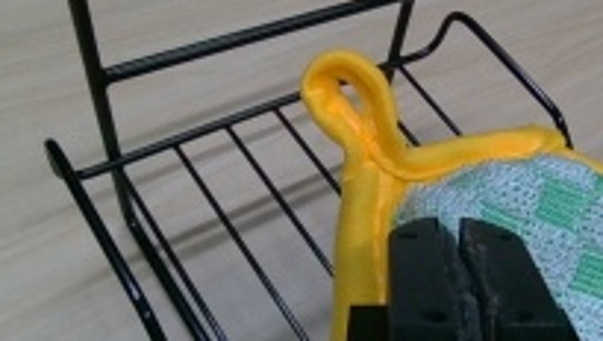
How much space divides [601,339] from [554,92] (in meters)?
0.189

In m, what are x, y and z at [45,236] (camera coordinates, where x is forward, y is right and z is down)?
(0.220, -0.082, 0.022)

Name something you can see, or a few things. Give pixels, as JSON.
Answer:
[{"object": "black wire rack", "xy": [169, 254]}]

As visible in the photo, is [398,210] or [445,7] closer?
[398,210]

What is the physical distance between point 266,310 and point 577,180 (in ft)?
0.367

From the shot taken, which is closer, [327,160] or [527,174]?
[527,174]

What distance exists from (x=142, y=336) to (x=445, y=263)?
13.2cm

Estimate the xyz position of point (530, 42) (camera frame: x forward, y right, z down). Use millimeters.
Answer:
(308, 112, -63)

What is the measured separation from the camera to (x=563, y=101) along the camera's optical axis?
0.933 feet

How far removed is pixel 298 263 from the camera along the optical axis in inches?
8.69

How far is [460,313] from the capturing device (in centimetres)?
8.5

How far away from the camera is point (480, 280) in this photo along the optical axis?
90 mm

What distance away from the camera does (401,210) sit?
140 millimetres

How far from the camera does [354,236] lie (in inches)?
5.29

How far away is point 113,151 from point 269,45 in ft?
0.361

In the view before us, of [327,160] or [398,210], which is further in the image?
[327,160]

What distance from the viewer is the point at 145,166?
9.48 inches

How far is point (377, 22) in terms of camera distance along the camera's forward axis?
30.5 centimetres
